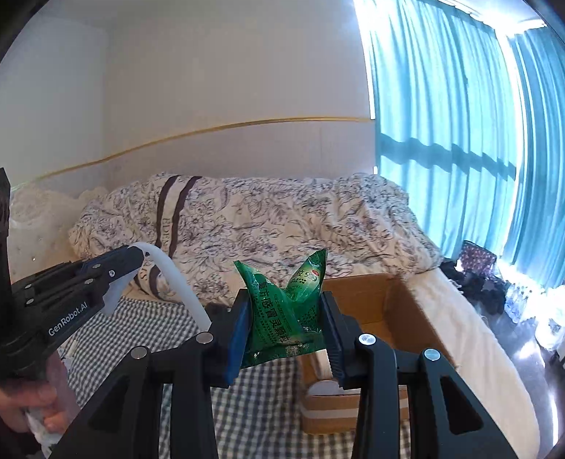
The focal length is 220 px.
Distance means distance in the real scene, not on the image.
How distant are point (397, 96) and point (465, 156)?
0.687 m

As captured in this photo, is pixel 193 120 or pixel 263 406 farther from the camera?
pixel 193 120

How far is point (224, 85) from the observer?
1158 millimetres

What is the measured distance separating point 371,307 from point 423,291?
0.781 ft

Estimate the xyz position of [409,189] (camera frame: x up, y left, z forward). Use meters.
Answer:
(0.284, -0.868, 1.360)

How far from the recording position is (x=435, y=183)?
1298 millimetres

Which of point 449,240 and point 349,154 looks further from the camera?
point 449,240

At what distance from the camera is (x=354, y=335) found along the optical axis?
7.8cm

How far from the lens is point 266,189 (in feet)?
3.028

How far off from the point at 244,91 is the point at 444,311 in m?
1.437

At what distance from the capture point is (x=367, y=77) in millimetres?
1062

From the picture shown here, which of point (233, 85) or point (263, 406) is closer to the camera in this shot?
point (263, 406)

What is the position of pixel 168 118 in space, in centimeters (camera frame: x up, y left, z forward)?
(75.5, 76.8, 124.9)

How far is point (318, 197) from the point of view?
84.5 centimetres

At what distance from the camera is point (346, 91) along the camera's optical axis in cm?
111.4

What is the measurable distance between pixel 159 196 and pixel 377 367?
104.3cm

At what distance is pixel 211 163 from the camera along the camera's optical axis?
1.321 metres
